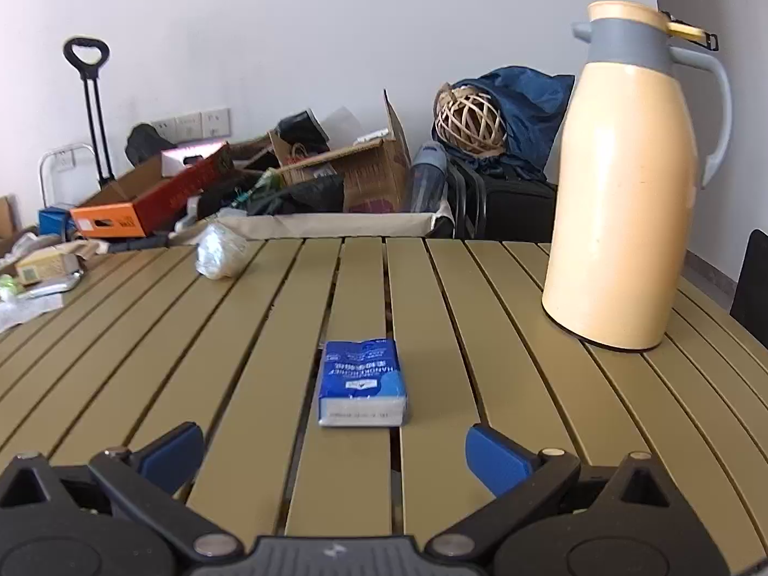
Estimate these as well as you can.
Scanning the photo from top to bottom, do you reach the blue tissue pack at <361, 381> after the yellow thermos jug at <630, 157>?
yes
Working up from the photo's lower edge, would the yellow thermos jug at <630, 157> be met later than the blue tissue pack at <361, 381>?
yes
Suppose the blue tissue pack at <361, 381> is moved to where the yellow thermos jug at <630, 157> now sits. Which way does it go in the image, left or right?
right
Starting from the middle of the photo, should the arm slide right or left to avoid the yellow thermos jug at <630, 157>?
left
